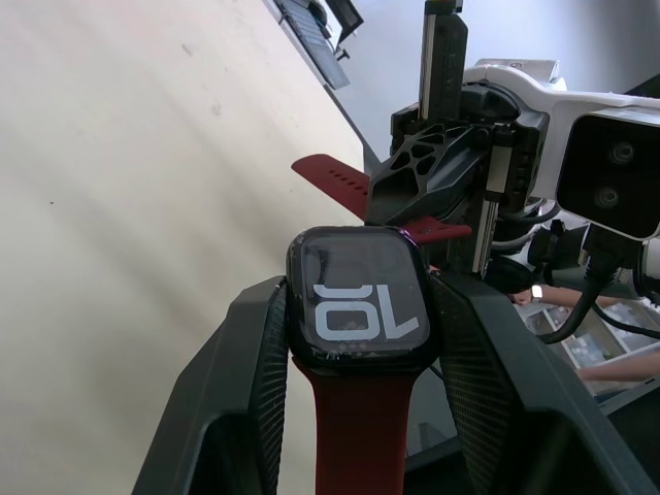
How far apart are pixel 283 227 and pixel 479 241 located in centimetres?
14.4

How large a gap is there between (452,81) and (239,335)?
117mm

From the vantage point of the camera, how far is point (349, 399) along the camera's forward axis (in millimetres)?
87

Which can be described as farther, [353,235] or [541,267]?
[541,267]

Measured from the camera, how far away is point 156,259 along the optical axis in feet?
0.573

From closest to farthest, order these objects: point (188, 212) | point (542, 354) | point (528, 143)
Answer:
point (542, 354)
point (528, 143)
point (188, 212)

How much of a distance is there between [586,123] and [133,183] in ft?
0.616

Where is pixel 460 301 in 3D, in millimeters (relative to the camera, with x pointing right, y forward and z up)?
(26, 79, -11)

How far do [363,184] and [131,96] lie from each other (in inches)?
6.17

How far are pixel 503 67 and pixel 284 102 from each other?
305 mm

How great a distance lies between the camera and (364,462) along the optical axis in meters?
0.091

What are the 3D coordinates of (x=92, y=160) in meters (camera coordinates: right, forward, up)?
(-0.103, 0.174, 0.038)

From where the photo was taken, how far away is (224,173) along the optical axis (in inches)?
10.15

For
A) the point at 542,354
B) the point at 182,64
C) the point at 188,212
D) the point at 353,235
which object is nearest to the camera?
the point at 542,354

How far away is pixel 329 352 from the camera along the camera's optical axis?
82mm

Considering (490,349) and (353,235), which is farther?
(353,235)

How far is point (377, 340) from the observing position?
0.084 metres

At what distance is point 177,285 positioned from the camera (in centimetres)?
17.7

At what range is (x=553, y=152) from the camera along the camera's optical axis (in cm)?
15.4

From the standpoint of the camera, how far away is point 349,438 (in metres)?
0.090

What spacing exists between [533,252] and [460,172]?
276 millimetres

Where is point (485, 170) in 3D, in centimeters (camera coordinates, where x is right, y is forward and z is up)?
(5.8, 14.9, 2.8)
